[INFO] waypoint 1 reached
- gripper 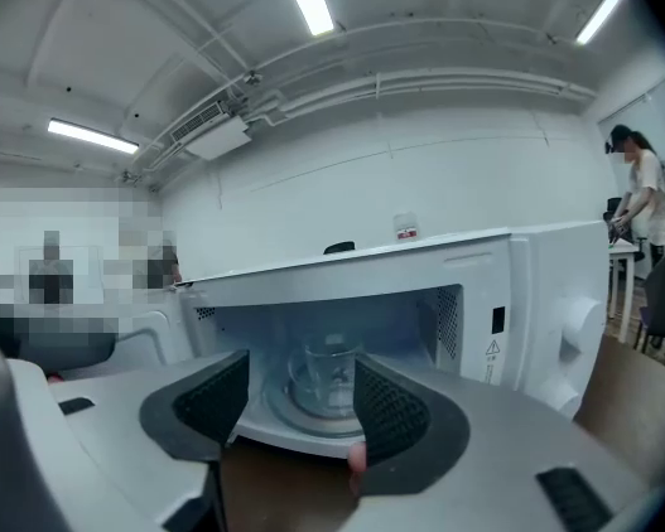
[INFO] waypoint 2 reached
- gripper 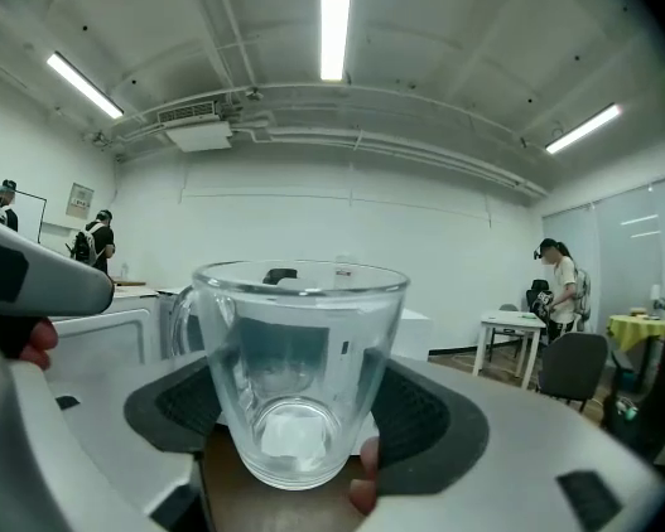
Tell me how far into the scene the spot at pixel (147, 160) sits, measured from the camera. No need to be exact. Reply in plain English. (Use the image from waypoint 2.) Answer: The estimated depth of the spot at pixel (147, 160) from the camera is 2.2 m.
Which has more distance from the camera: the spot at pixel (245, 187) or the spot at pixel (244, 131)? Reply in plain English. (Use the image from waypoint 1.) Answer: Checking the spot at pixel (244, 131) against the spot at pixel (245, 187), the farther from the camera turns out to be the spot at pixel (245, 187).
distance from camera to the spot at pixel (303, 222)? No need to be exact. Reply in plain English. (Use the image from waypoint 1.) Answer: The z-distance from the camera to the spot at pixel (303, 222) is 2.4 m.
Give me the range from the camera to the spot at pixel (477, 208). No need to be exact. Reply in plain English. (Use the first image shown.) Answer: The distance between the lens and the spot at pixel (477, 208) is 1.9 m.
